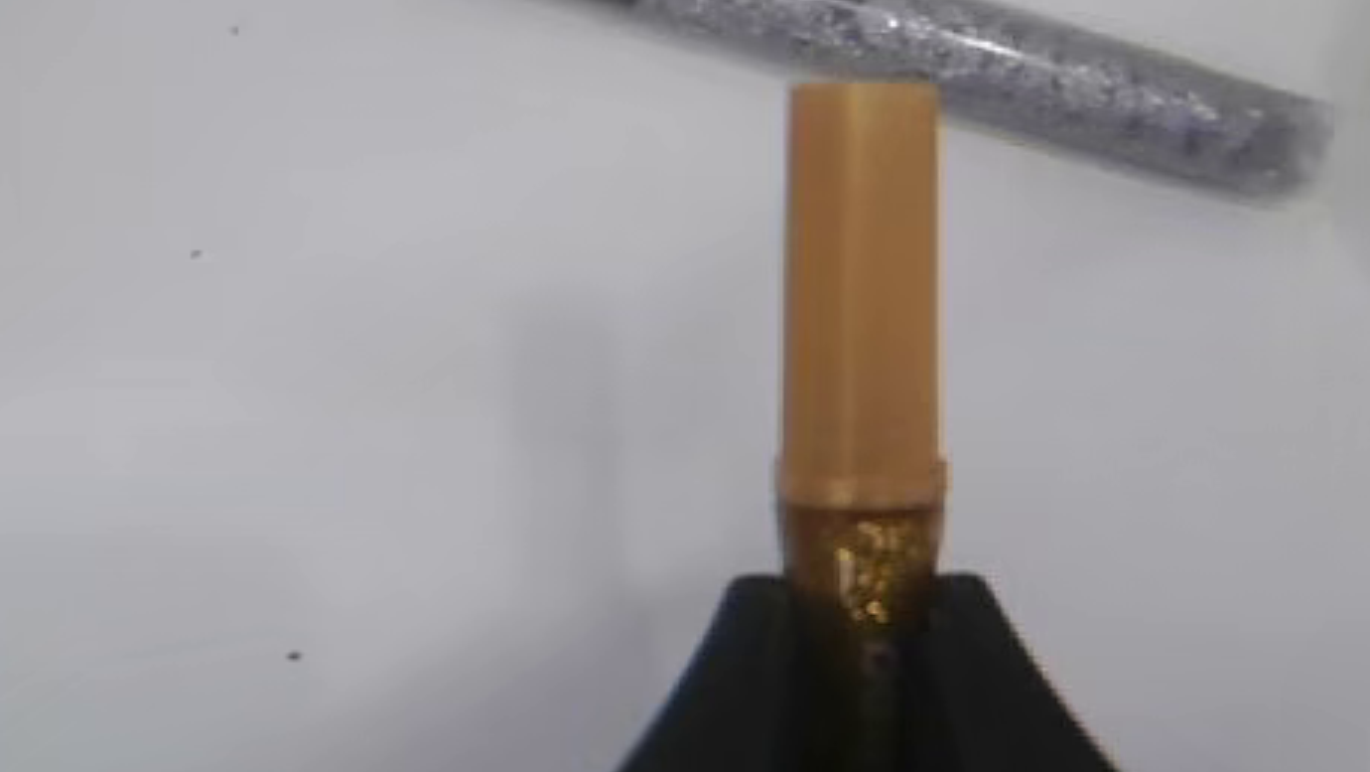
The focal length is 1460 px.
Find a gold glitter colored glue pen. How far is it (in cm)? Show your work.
Position in the image: (862, 466)
Endpoints: (790, 584), (930, 584)
Apparent span = 930 - 790 = 140 px
Actual span ≈ 1.0 cm
Depth = focal length · actual span / apparent span = 1460 · 1.0 / 140 = 10.4 cm
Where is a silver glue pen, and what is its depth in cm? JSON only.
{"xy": [1026, 73], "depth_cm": 19.7}
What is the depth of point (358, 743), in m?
0.190
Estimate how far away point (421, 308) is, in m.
0.193
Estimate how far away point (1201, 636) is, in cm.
21.3
